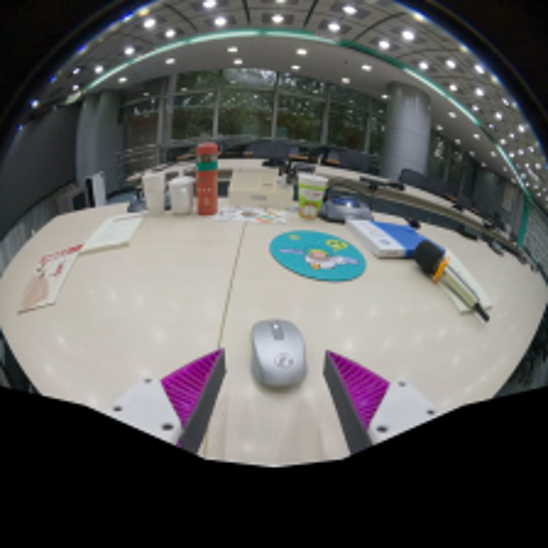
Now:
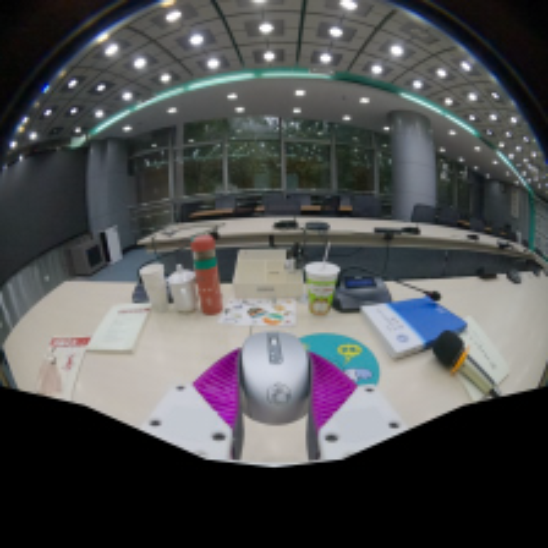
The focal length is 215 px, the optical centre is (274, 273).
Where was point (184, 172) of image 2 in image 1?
[173, 120]
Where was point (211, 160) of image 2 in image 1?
[201, 109]
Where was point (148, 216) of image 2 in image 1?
[133, 160]
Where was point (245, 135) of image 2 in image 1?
[239, 86]
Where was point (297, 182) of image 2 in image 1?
[286, 135]
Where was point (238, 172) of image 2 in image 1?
[226, 123]
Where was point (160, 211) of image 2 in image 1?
[145, 157]
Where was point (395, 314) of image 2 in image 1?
[377, 228]
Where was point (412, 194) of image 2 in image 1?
[401, 159]
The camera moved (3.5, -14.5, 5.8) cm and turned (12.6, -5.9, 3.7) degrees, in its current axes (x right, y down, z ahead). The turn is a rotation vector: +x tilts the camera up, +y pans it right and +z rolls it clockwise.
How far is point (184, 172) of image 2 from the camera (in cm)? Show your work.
Match in image 1: (173, 120)
Lens distortion: too large to triangulate
Depth ~ 448.9 cm
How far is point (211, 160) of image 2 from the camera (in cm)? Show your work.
Match in image 1: (201, 109)
Lens distortion: too large to triangulate
Depth ~ 445.8 cm
